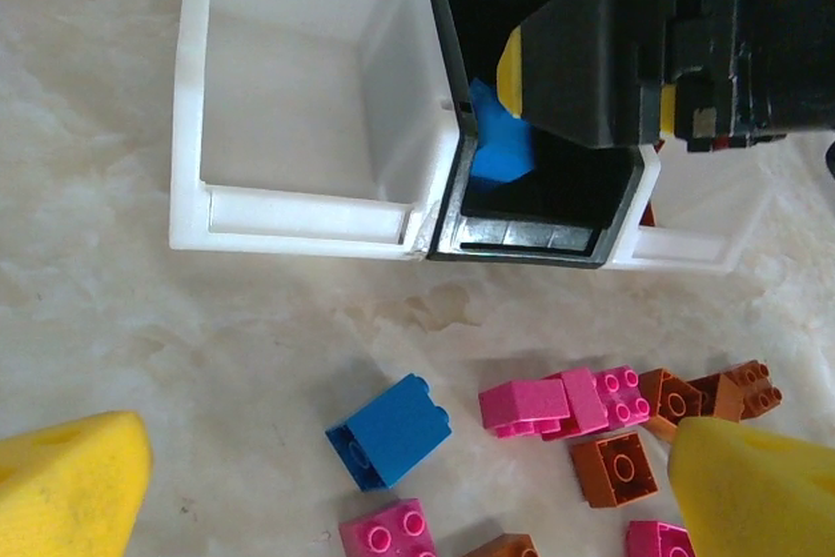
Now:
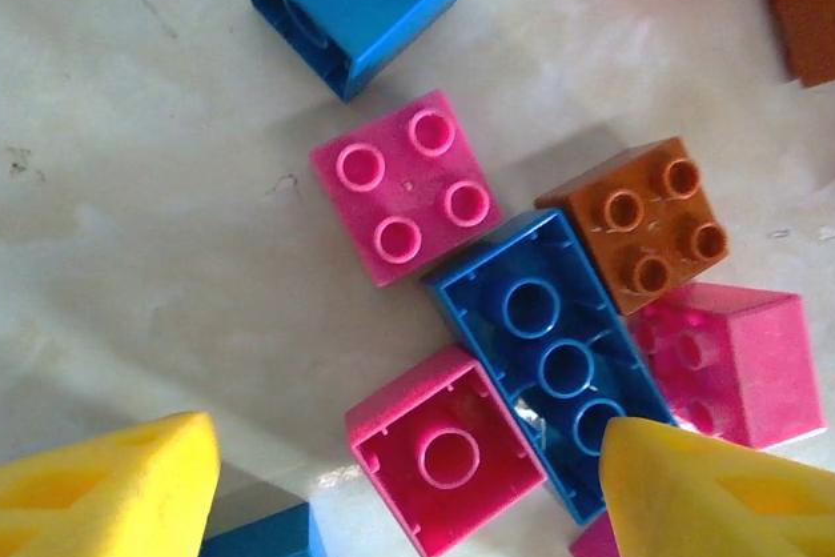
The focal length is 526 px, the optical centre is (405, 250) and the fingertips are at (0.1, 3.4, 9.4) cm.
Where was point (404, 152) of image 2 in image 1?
[399, 532]
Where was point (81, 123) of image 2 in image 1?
[225, 488]
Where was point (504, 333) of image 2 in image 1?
out of view
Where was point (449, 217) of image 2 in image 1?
out of view
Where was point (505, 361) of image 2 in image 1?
out of view
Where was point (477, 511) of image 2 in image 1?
out of view
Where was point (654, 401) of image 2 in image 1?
out of view
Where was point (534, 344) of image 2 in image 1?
out of view
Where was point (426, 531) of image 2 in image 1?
out of view
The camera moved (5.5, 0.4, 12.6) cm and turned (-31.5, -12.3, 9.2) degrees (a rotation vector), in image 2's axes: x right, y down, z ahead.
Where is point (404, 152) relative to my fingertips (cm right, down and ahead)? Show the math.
Same point in image 1: (399, 532)
Lens distortion: small
Corrected for the turn = (399, 532) rotated by (31.5, 12.3, -9.2) degrees = (529, 211)
Shift in x = 529 - 404 = 125 px
Pixels from centre = 529 - 405 = 124 px
Depth = (focal length * move right - pixels from centre * move ahead) / shift = (526 * 5.5 - 124 * 12.6) / 125 = (2893 - 1562.4) / 125 = 1330.6 / 125 = 10.6 cm
Right of the camera = (x - centre x) * depth / focal length = (404 - 405) * 10.6 / 526 = 0.0 cm
Down from the camera = (y - centre y) * depth / focal length = (152 - 250) * 10.6 / 526 = -2.0 cm
From the fingertips = (right, down, depth) - fingertips = (0.0, -2.0, 10.6) - (0.1, 3.4, 9.4) = (-0.1, -5.4, 1.2) cm
Between the fingers? no
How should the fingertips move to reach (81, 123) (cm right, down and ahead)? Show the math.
Same point in image 1: (225, 488)
Lens distortion: small
Corrected for the turn = (225, 488) rotated by (31.5, 12.3, -9.2) degrees = (369, 195)
Shift in x = 369 - 81 = 288 px
Pixels from centre = 369 - 405 = -36 px
Depth = (focal length * move right - pixels from centre * move ahead) / shift = (526 * 5.5 - (-36) * 12.6) / 288 = (2893 - (-453.6)) / 288 = 3346.6 / 288 = 11.6 cm
Right of the camera = (x - centre x) * depth / focal length = (81 - 405) * 11.6 / 526 = -7.1 cm
Down from the camera = (y - centre y) * depth / focal length = (123 - 250) * 11.6 / 526 = -2.8 cm
From the fingertips = (right, down, depth) - fingertips = (-7.1, -2.8, 11.6) - (0.1, 3.4, 9.4) = (-7.2, -6.2, 2.2) cm
Between the fingers? no
